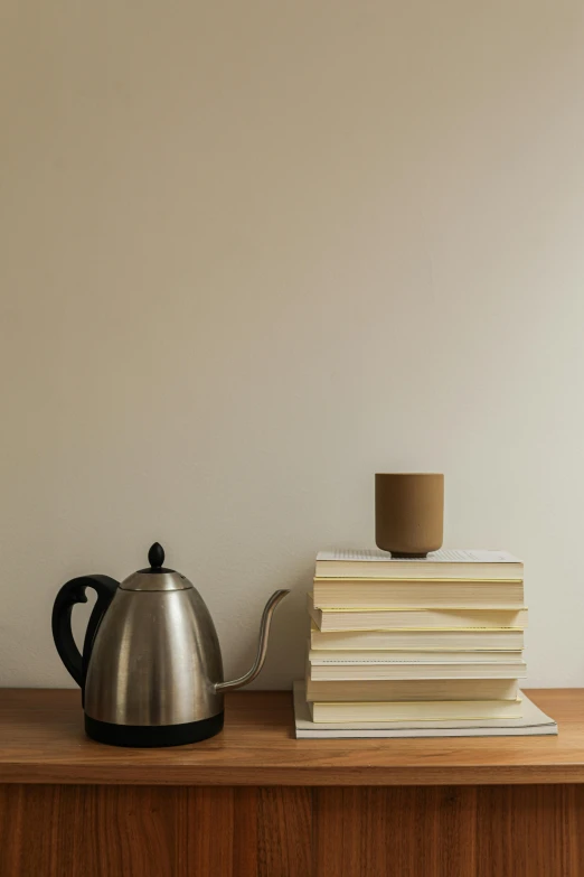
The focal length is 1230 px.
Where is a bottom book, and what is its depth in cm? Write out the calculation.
Pixel: (422, 727)
Edge pixels: (297, 722), (556, 727)
Span in pixels = √((556 - 297)² + (727 - 722)²) = 259 px
True span ≈ 26.1 cm
Distance from the camera = focal length · true span / span in pixels = 1230 · 26.1 / 259 = 123.9 cm
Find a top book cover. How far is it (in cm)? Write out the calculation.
Pixel: (418, 566)
Edge pixels: (318, 563), (521, 566)
Span in pixels = √((521 - 318)² + (566 - 563)²) = 203 px
True span ≈ 20.9 cm
Distance from the camera = focal length · true span / span in pixels = 1230 · 20.9 / 203 = 126.6 cm
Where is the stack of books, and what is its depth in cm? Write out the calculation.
Pixel: (416, 645)
Edge pixels: (309, 650), (521, 643)
Span in pixels = √((521 - 309)² + (650 - 643)²) = 212 px
True span ≈ 21.7 cm
Distance from the camera = focal length · true span / span in pixels = 1230 · 21.7 / 212 = 125.9 cm
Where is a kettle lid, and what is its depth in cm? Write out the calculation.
Pixel: (156, 575)
Edge pixels: (122, 581), (185, 576)
Span in pixels = √((185 - 122)² + (581 - 576)²) = 63 px
True span ≈ 6.4 cm
Distance from the camera = focal length · true span / span in pixels = 1230 · 6.4 / 63 = 125.0 cm
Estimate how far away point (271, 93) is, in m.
1.429
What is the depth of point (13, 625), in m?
1.411
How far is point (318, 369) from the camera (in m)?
1.423
